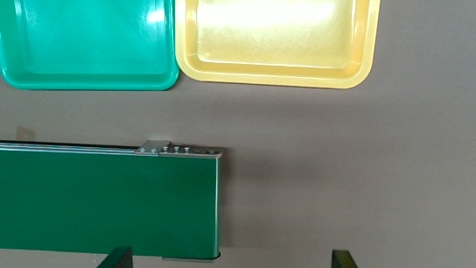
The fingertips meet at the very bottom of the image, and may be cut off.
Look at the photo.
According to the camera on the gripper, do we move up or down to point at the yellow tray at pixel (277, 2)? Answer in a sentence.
Go up.
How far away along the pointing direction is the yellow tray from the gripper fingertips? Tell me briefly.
Around 323 millimeters to go.
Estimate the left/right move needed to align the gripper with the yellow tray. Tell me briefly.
Roughly 41 millimeters right.
